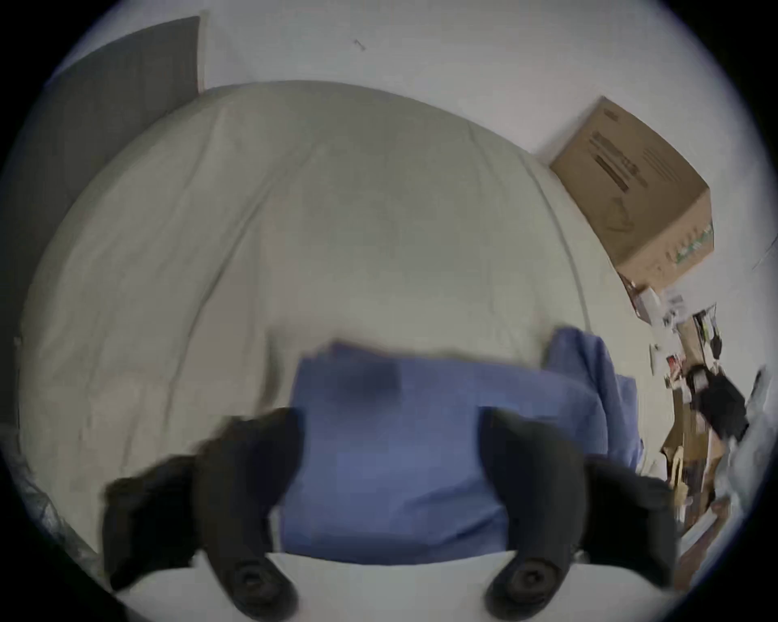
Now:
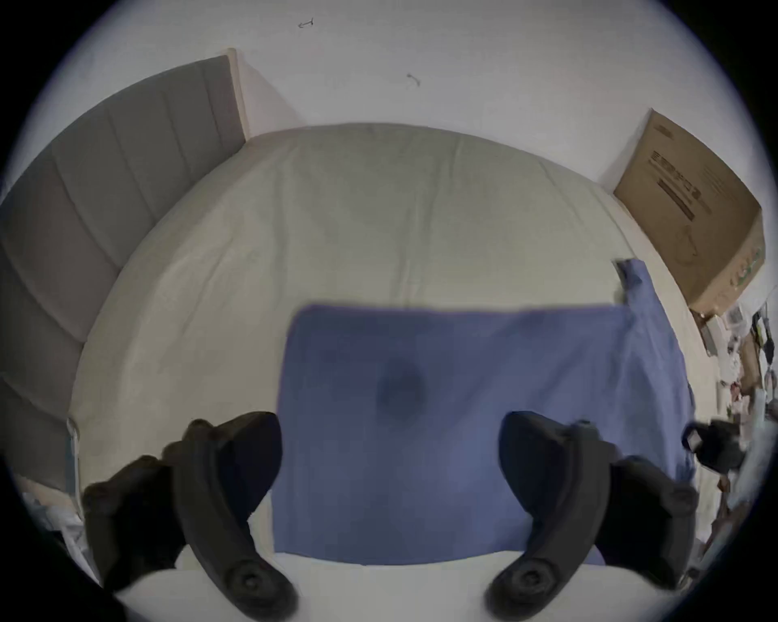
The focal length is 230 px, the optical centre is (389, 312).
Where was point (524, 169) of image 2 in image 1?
[441, 122]
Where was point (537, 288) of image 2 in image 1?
[401, 182]
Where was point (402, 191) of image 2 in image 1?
[308, 122]
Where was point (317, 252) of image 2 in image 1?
[226, 155]
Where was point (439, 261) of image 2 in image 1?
[314, 159]
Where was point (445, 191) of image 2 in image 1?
[346, 124]
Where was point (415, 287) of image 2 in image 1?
[288, 171]
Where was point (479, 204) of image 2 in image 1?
[373, 133]
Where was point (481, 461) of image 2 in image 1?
[304, 279]
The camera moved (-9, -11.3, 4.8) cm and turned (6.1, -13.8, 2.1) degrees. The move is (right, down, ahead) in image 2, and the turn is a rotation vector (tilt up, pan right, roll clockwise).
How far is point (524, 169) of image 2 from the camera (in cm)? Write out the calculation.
In image 1: (441, 122)
Lens distortion: too large to triangulate
Estimated depth ≈ 42.0 cm
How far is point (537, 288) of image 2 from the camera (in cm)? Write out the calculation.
In image 1: (401, 182)
Lens distortion: too large to triangulate
Estimated depth ≈ 22.2 cm
